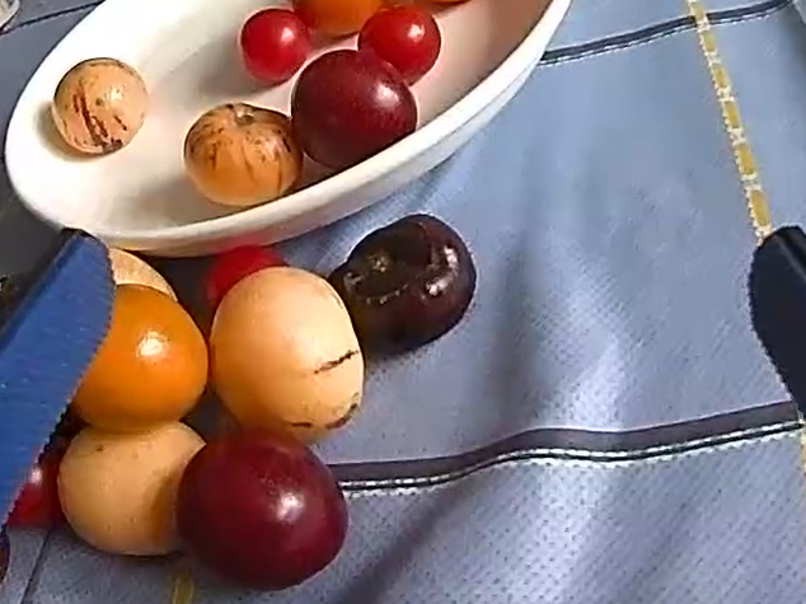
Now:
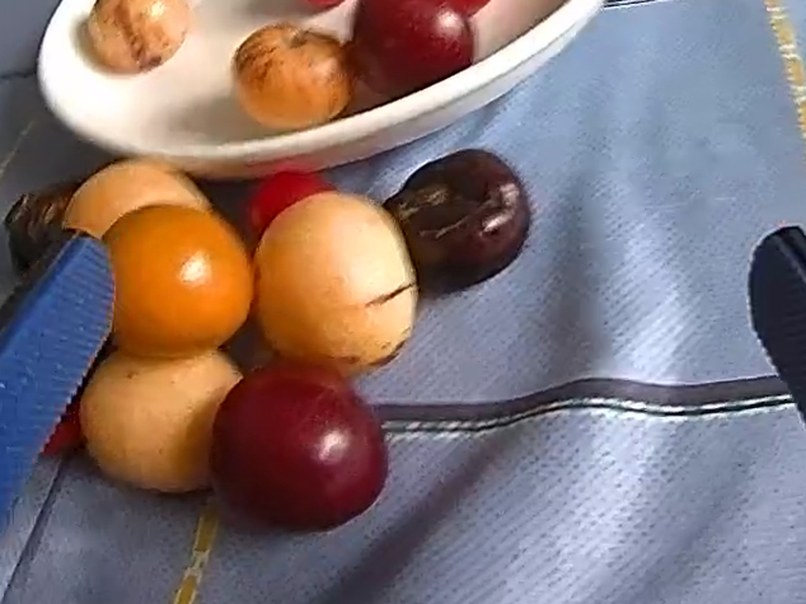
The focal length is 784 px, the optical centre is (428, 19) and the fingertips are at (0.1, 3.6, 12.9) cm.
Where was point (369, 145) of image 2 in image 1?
[316, 218]
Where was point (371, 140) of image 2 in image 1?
[319, 213]
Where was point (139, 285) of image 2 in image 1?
[98, 364]
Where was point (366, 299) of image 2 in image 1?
[316, 365]
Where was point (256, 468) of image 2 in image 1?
[222, 530]
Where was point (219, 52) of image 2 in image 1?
[173, 134]
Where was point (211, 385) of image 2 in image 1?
[175, 455]
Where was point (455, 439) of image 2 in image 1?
[411, 494]
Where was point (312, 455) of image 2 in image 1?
[272, 515]
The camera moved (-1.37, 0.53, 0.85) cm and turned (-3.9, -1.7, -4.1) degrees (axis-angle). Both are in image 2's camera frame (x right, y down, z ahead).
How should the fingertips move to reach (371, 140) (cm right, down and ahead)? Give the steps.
In image 1: (319, 213)
Lens distortion: too large to triangulate
Estimated depth ≈ 21.8 cm
Right of the camera = (x - centre x) · depth / focal length = (371 - 428) · 21.8 / 784 = -1.6 cm
Down from the camera = (y - centre y) · depth / focal length = (140 - 19) · 21.8 / 784 = 3.4 cm
From the fingertips = (right, down, depth) - fingertips = (-1.6, 3.4, 21.8) - (0.1, 3.6, 12.9) = (-1.7, -0.2, 8.9) cm
If I closed now, would that point be between the fingertips? no
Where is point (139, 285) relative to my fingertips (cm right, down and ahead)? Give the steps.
In image 1: (98, 364)
Lens distortion: too large to triangulate
Estimated depth ≈ 15.9 cm
Right of the camera ≈ -6.4 cm
Down from the camera ≈ 5.9 cm
From the fingertips = (right, down, depth) - fingertips = (-6.4, 5.9, 15.9) - (0.1, 3.6, 12.9) = (-6.5, 2.3, 3.0) cm
If I closed now, would that point be between the fingertips? no
